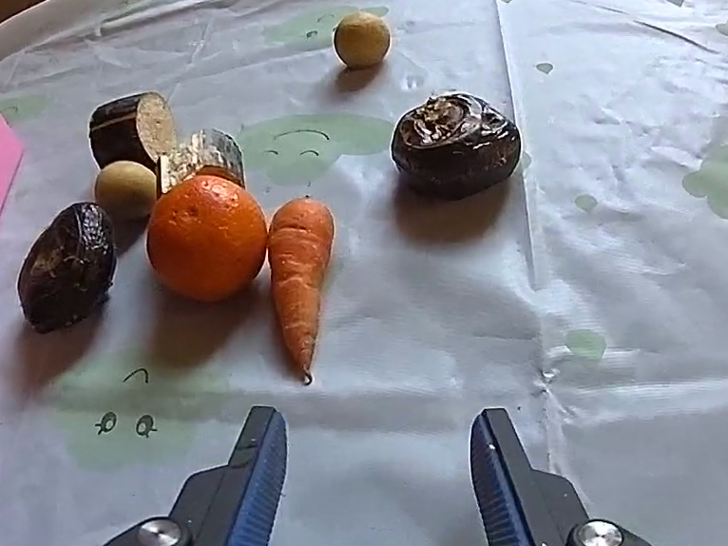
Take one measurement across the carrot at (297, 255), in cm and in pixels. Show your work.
Actual span ≈ 4.8 cm
Opposite edges: (282, 347), (307, 197)
Span in the image = √((307 - 282)² + (347 - 197)²) = 152 px
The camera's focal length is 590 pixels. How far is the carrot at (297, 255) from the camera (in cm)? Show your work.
Depth = focal length · actual span / span in the image = 590 · 4.8 / 152 = 18.6 cm
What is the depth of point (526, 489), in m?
0.089
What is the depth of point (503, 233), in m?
0.183
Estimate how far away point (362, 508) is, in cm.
13.5
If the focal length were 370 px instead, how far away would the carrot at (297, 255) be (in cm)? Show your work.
Depth = focal length · actual span / span in the image = 370 · 4.8 / 152 = 11.7 cm
